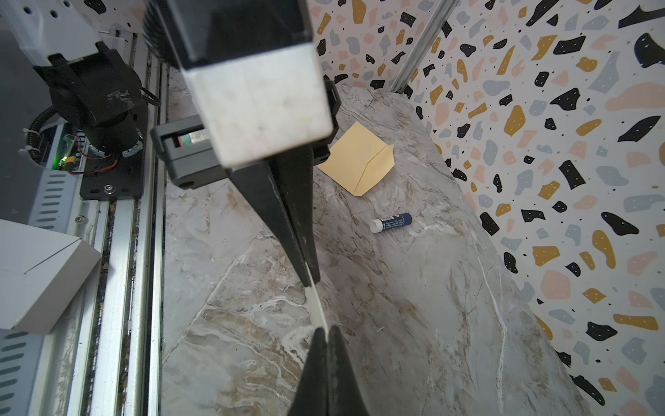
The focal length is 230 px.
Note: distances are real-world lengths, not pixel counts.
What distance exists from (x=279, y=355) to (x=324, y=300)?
0.323ft

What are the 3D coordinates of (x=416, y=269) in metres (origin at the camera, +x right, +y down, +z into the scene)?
(0.181, 0.122, 0.477)

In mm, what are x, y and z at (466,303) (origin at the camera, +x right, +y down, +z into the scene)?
(284, 187, 477)

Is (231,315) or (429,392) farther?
(429,392)

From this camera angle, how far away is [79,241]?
26.9 centimetres

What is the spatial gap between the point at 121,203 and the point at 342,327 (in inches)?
15.06

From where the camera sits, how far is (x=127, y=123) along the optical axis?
1.165 feet

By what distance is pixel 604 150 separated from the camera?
0.436m

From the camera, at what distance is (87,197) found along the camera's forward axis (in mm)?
335

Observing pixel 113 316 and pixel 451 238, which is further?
pixel 451 238

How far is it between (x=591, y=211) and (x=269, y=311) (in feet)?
2.056

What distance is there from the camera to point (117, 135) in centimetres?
35.1

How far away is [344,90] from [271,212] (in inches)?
26.61

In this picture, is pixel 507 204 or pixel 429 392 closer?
pixel 429 392

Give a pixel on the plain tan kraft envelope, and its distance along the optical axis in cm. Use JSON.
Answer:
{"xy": [354, 162], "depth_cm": 56.8}

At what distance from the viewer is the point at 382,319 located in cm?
40.1

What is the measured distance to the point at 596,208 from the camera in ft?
1.472

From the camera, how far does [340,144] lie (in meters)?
0.582
